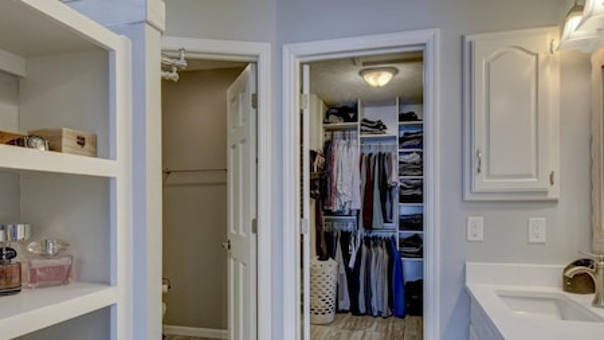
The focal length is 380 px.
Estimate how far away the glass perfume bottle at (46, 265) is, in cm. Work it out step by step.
Endpoints: (49, 237), (49, 286)
Physical span: about 11.6 cm
Span in pixels = 286 - 237 = 49 px
Distance from the camera = focal length * physical span / span in pixels = 380 * 11.6 / 49 = 90.0 cm
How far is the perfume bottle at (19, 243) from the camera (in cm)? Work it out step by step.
Endpoints: (21, 223), (21, 287)
Physical span: about 15.0 cm
Span in pixels = 287 - 223 = 64 px
Distance from the camera = focal length * physical span / span in pixels = 380 * 15.0 / 64 = 89.1 cm
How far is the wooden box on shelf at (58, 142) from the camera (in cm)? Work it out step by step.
Endpoints: (27, 133), (97, 143)
Physical span: about 15.5 cm
Span in pixels = sqrt((97 - 27)^2 + (143 - 133)^2) = 71 px
Distance from the camera = focal length * physical span / span in pixels = 380 * 15.5 / 71 = 83.0 cm
